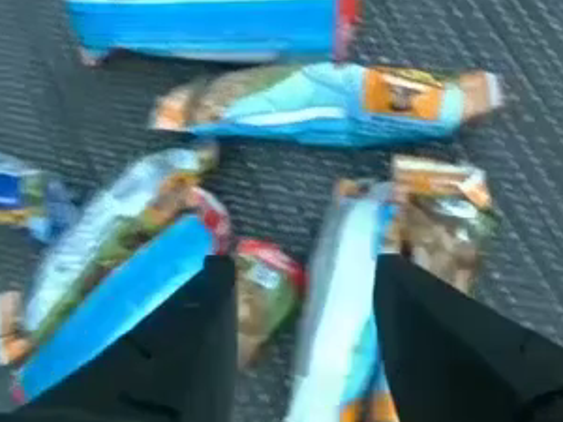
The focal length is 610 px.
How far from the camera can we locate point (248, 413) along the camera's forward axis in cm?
25.9

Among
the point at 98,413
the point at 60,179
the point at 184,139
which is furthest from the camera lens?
the point at 60,179

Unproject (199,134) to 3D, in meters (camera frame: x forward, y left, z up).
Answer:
(0.248, 0.034, 0.032)

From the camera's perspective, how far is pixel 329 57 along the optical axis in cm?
25.2

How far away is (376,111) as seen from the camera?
23.4cm

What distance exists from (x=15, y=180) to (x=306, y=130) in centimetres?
13.0

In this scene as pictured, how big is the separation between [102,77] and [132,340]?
0.784ft

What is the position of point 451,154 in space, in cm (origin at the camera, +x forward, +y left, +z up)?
(24.9, -6.9, 2.3)

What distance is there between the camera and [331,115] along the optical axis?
24.4cm

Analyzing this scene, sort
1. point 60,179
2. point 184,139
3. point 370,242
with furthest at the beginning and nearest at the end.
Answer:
1. point 60,179
2. point 184,139
3. point 370,242

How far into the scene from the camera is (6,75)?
11.79 inches

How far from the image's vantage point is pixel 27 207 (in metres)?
0.267

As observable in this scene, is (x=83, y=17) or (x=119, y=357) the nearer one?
(x=119, y=357)

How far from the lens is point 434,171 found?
233mm

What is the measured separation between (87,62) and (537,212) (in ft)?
0.694

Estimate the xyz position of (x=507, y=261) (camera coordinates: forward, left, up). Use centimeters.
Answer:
(24.2, -8.8, -1.9)

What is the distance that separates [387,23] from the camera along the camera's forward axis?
0.260 metres

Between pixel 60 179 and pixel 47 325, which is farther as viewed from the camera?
pixel 60 179

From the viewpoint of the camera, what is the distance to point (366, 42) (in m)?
0.261

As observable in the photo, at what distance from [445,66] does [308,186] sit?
0.248 feet

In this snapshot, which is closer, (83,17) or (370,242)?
(370,242)

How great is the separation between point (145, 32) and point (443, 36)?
125 mm

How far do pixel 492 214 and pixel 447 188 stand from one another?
0.089 feet
